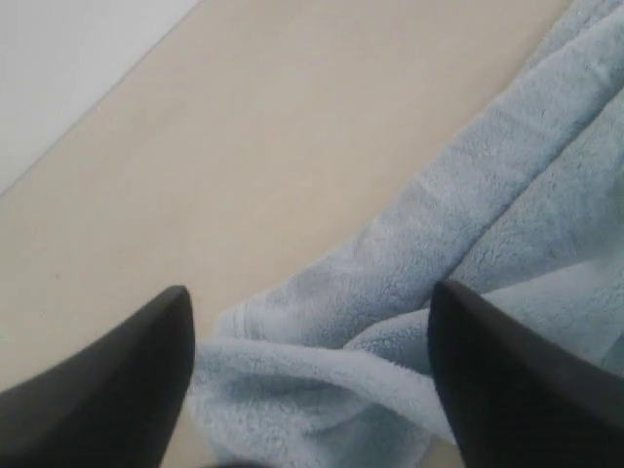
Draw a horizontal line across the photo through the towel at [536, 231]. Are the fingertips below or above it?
Below
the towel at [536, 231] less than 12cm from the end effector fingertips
No
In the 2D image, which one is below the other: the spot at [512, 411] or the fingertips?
The spot at [512, 411]
